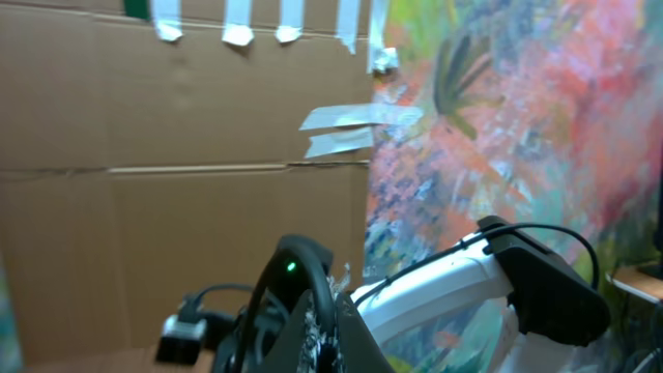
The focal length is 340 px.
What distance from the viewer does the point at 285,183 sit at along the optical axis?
0.827m

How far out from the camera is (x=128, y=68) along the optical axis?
672 millimetres

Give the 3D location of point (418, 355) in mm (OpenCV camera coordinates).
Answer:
(278, 550, 1090)

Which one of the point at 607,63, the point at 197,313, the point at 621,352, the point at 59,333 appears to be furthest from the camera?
the point at 621,352

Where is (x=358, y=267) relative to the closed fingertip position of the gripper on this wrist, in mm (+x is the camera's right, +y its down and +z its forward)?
(75, 194, 853)

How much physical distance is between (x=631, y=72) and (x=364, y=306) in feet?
4.244

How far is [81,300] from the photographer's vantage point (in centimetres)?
74.5

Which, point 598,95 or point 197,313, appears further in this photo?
point 598,95

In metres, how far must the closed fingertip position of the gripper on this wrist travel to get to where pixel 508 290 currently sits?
0.309

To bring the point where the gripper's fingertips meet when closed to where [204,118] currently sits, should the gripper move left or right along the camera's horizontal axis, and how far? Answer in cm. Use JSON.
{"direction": "left", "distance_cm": 28.0}

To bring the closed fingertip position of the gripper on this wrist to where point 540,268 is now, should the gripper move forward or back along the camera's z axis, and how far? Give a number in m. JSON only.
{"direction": "forward", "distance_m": 0.223}

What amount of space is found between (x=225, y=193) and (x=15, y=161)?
39.7cm

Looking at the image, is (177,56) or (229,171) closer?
(177,56)

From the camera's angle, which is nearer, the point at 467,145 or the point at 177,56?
the point at 177,56

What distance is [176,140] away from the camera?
72.9cm

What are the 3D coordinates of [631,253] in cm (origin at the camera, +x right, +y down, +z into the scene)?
(118.2, 26.3, 131.8)

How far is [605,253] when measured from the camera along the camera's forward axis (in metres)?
1.273

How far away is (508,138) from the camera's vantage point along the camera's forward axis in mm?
1016

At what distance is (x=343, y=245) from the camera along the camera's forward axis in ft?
3.010

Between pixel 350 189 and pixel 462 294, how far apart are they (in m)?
0.553

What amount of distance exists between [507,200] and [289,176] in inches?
27.93

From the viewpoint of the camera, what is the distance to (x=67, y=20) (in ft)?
2.048

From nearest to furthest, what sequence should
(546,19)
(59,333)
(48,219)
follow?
1. (48,219)
2. (59,333)
3. (546,19)

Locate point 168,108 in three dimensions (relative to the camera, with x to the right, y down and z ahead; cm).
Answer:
(-34.8, -16.7, 71.0)

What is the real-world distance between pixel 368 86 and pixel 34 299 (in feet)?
2.910

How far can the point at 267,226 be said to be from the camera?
2.749ft

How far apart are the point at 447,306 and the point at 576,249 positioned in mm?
1170
